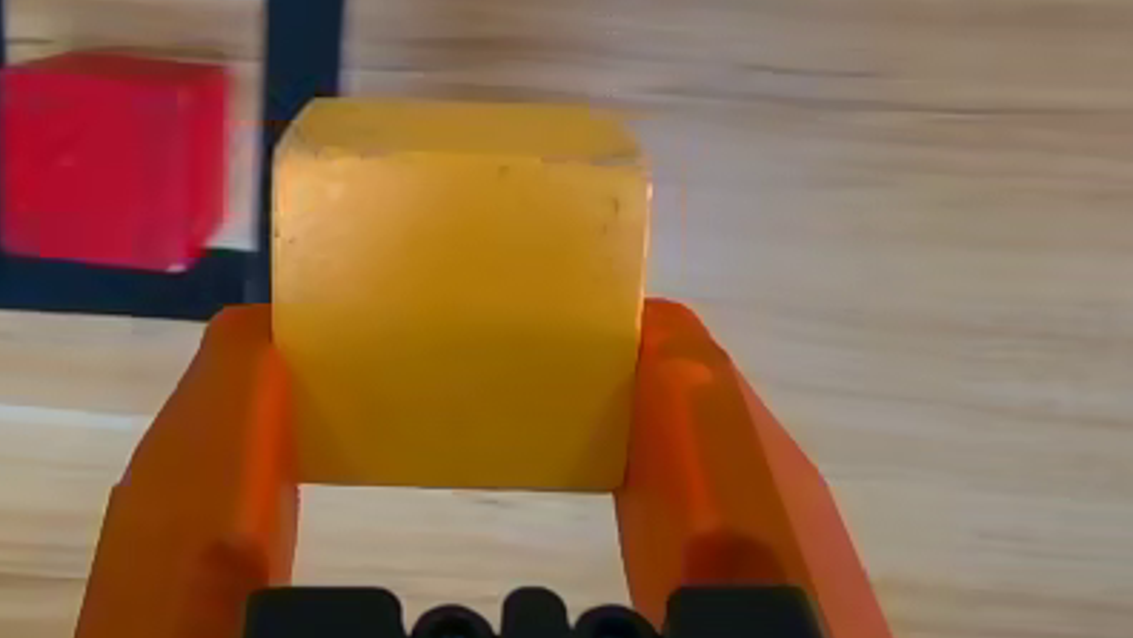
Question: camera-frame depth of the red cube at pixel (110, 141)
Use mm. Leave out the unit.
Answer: 233

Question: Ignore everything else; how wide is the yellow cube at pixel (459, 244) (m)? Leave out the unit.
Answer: 0.042

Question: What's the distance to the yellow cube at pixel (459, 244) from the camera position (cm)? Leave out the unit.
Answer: 12.5

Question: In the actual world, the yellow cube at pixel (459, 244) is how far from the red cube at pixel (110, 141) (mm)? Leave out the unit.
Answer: 129

